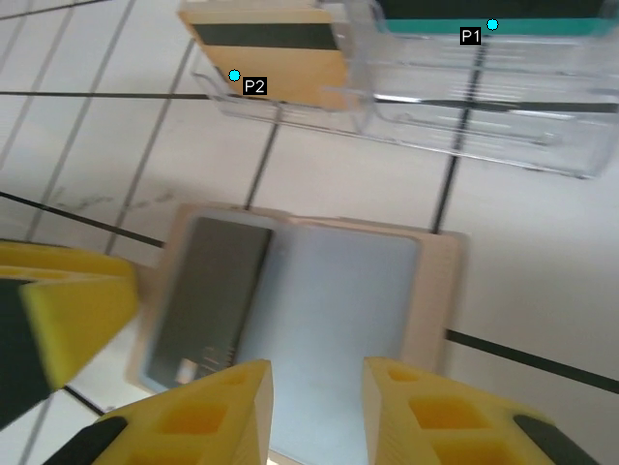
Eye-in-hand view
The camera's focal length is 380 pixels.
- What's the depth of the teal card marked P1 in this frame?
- The camera is 0.140 m from the teal card marked P1.
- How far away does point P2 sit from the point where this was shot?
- Around 0.214 m.
